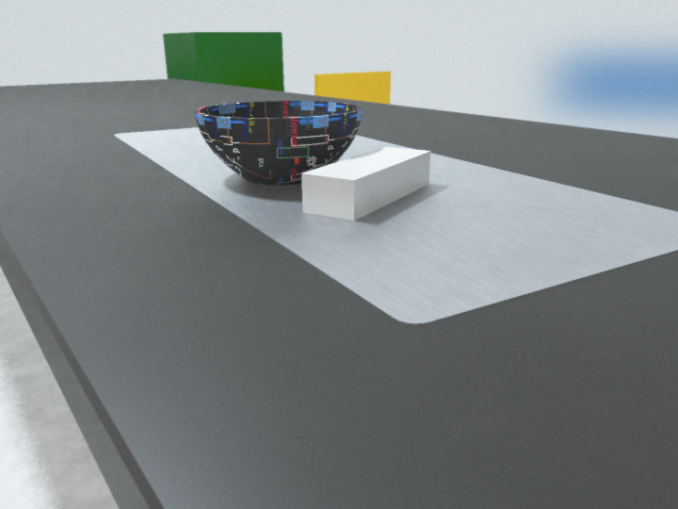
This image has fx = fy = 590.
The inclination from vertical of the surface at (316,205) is 0°.
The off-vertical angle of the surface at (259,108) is 8°.
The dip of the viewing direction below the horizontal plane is 20°.
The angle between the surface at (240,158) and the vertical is 36°.
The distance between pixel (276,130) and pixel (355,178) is 7.2 centimetres.
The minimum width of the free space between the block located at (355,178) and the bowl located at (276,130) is 1.6 centimetres.
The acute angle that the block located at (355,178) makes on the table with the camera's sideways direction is 58°.
